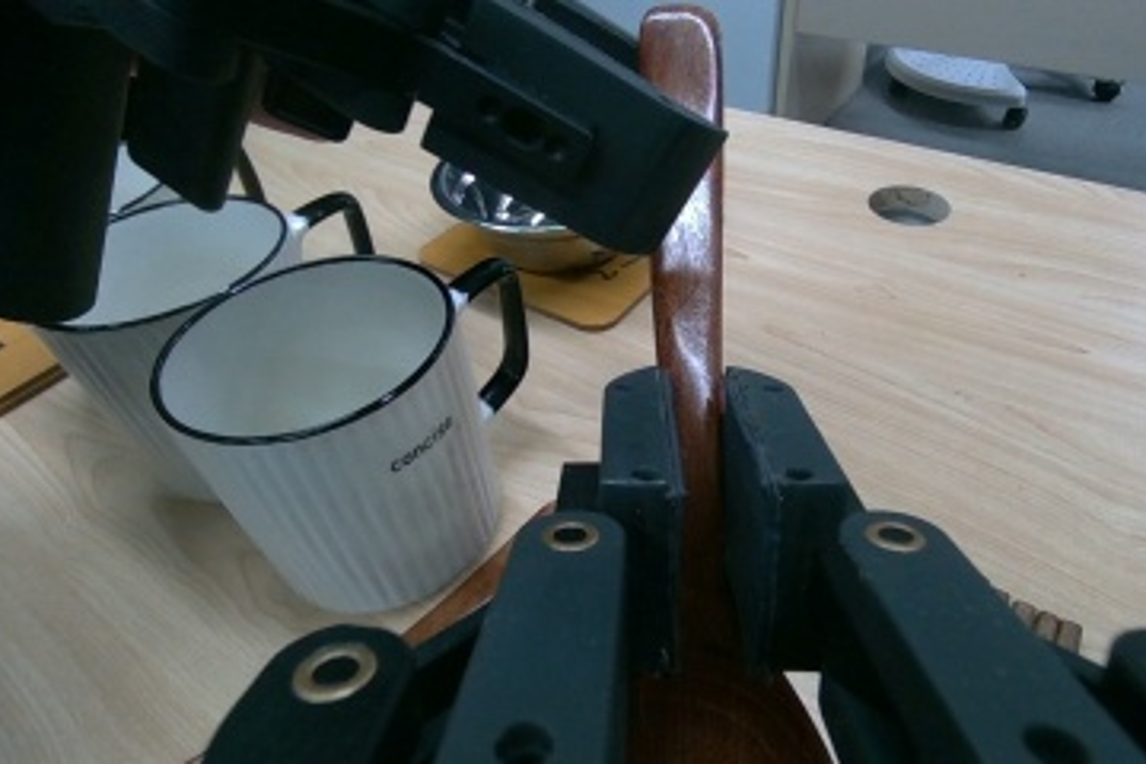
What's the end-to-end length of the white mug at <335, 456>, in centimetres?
12.5 centimetres
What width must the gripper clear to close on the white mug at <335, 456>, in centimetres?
8.6 centimetres
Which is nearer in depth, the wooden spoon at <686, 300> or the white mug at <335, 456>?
The wooden spoon
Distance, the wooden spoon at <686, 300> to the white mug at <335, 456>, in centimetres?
12.7 centimetres
